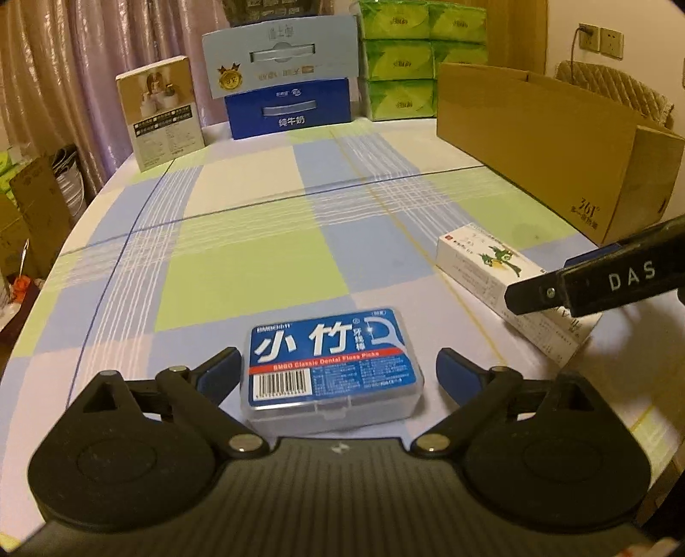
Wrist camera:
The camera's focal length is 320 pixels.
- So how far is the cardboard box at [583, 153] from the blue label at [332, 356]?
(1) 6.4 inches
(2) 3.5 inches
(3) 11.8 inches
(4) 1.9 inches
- 3
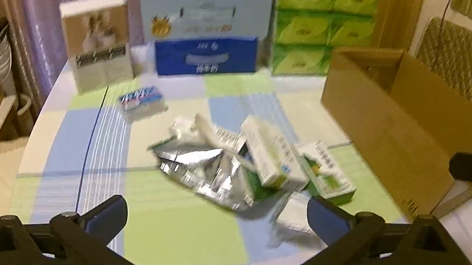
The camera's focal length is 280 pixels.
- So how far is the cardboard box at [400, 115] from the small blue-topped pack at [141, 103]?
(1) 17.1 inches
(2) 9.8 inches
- 1
